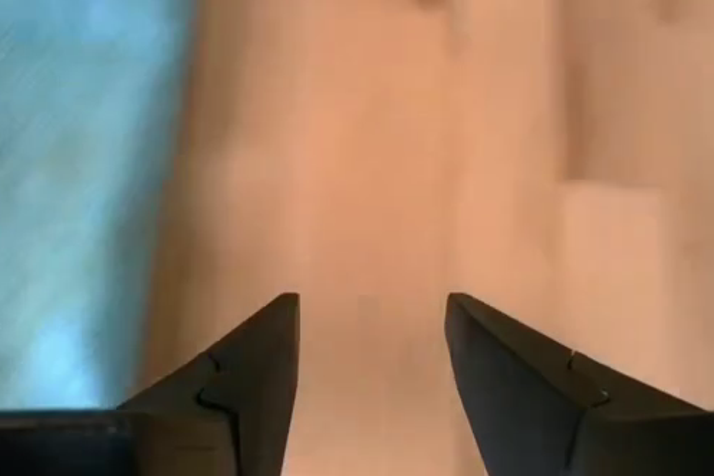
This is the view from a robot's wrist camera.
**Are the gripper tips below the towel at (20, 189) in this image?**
yes

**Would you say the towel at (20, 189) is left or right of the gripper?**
left

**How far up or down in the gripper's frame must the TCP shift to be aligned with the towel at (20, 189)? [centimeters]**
up: 2.5

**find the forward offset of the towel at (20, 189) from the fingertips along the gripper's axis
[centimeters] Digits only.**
2.2

